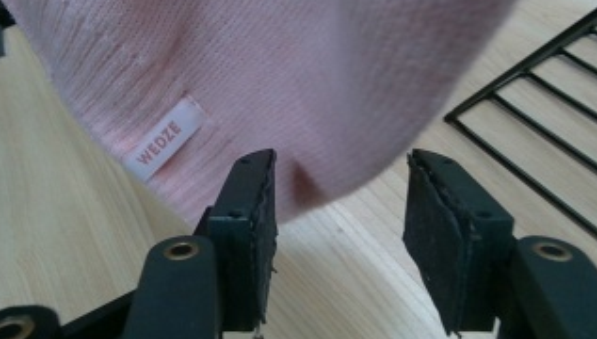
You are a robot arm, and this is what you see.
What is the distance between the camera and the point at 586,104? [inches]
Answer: Its depth is about 9.1in.
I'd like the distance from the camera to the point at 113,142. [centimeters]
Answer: 16.0cm from the camera.
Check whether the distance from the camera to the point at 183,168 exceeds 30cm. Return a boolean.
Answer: False
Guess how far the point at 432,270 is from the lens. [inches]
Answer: The depth is 3.5in.
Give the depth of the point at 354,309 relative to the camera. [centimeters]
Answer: Close to 18.3cm.
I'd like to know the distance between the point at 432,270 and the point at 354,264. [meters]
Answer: Best guess: 0.109m.
